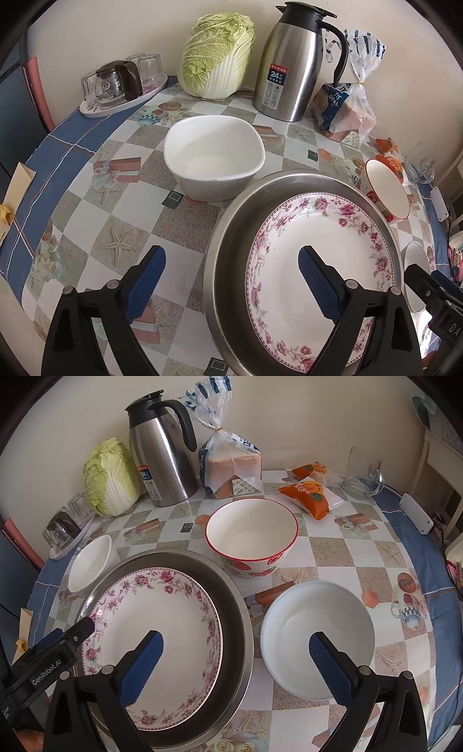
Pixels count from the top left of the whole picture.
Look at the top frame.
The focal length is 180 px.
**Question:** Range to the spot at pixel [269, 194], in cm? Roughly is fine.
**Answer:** Roughly 16 cm.

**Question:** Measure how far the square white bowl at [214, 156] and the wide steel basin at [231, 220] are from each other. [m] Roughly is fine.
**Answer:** That's roughly 0.14 m.

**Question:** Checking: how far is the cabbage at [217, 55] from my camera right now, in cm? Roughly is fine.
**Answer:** I'd say 24 cm.

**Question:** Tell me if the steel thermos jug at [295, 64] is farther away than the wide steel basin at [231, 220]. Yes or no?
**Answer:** yes

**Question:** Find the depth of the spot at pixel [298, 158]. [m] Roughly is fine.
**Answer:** 0.27 m or so.

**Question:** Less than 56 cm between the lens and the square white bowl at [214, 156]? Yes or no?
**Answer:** yes

